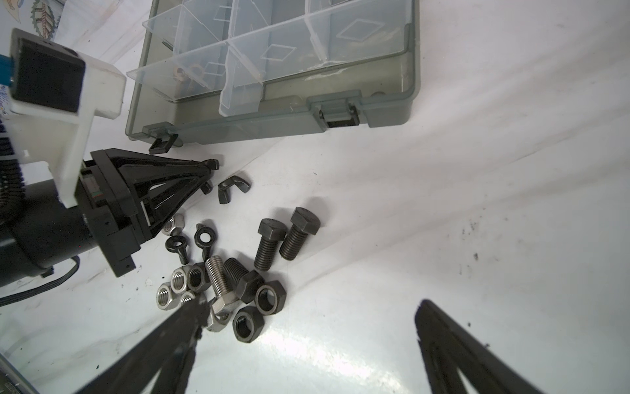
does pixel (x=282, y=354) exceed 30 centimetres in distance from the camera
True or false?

False.

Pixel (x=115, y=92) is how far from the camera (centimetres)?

Looks like 14.2 centimetres.

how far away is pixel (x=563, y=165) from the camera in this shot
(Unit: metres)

Maybe 0.137 metres.

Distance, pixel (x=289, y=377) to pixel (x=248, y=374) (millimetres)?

41 millimetres or so.

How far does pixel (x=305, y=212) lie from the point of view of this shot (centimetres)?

Depth: 18.4 centimetres.

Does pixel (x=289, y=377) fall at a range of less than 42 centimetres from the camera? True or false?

True.

